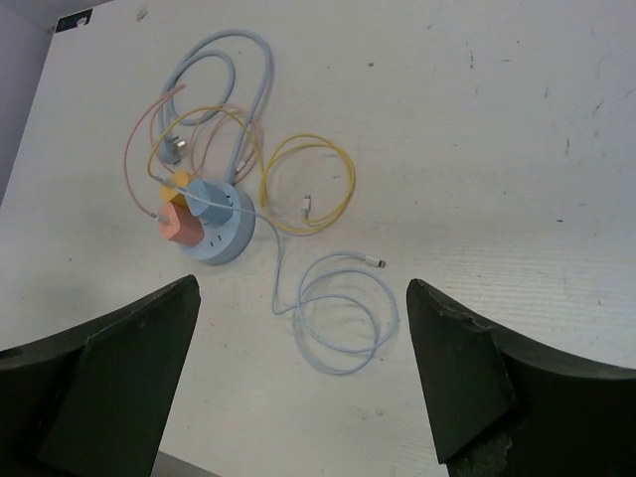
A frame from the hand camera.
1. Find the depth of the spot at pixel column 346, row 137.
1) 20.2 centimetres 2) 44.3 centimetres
2
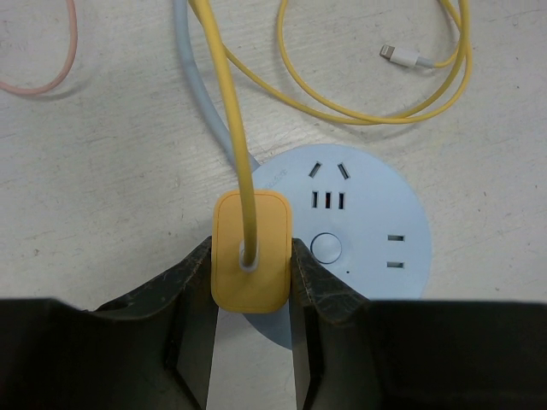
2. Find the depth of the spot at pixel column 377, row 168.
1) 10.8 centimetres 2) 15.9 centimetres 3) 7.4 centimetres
2
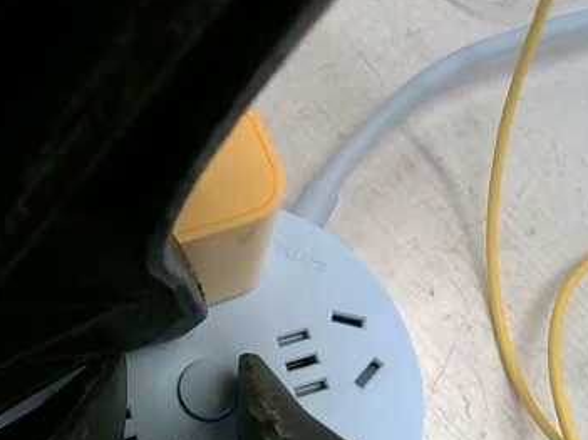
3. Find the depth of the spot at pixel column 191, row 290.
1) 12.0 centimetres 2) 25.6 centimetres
1
